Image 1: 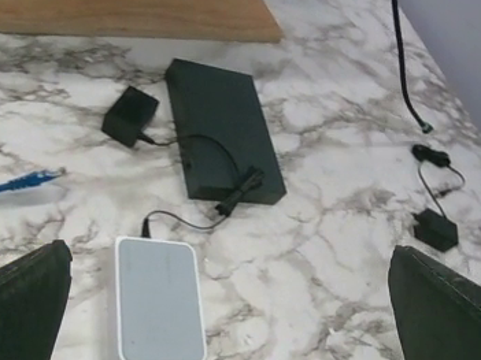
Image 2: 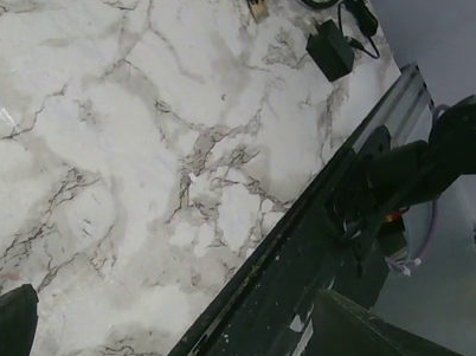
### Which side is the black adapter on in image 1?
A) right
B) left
B)

